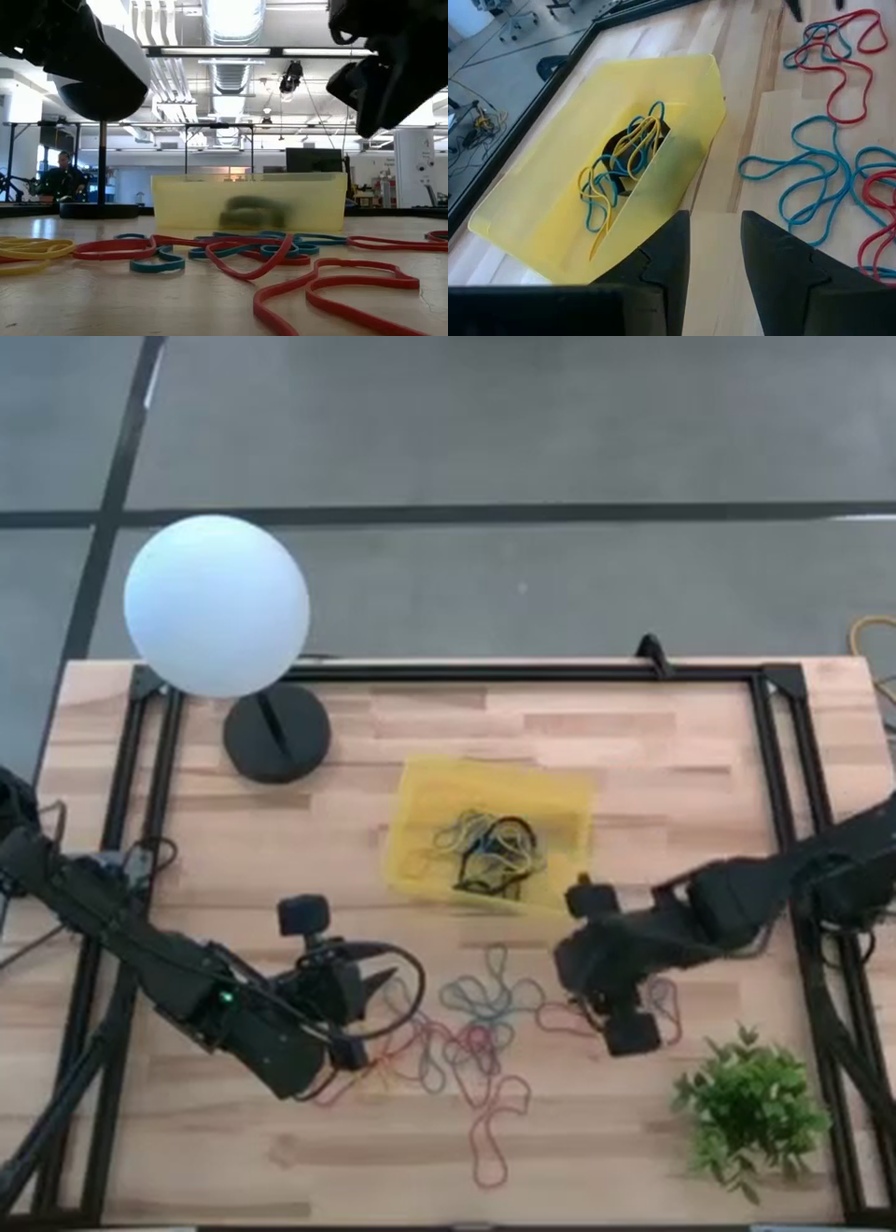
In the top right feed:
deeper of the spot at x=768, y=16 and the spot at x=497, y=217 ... the spot at x=768, y=16
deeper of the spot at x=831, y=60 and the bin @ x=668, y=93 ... the bin @ x=668, y=93
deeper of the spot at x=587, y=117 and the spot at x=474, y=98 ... the spot at x=474, y=98
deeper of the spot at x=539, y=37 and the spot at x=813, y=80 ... the spot at x=539, y=37
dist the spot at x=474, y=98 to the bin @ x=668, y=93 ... 377.3 cm
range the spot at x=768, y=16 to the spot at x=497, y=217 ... 43.8 cm
